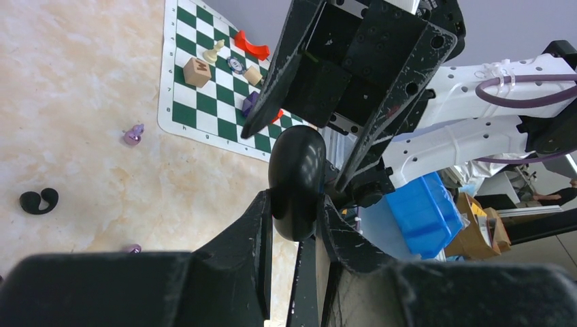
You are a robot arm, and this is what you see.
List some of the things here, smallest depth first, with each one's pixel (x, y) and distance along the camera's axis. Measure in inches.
black curved object: [29, 201]; 9.9 in
purple toy figurine: [133, 137]; 13.6 in
wooden letter cube: [196, 71]; 17.5 in
green white chessboard: [211, 114]; 18.5 in
cream chess piece: [210, 56]; 20.4 in
round poker chip: [233, 63]; 22.4 in
blue plastic bin: [426, 214]; 28.1 in
brown cardboard box: [469, 242]; 112.5 in
brown cardboard box: [500, 237]; 123.0 in

